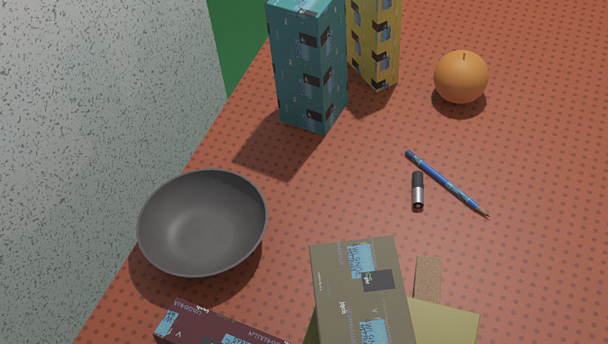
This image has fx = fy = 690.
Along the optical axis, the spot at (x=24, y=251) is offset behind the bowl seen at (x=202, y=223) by 10 inches.
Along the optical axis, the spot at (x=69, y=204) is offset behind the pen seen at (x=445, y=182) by 13 inches.
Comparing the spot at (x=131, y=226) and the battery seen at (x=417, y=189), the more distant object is the spot at (x=131, y=226).
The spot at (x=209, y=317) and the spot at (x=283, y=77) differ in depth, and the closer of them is the spot at (x=209, y=317).
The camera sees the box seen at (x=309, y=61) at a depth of 33 inches.
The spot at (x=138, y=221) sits 32 inches from the camera.
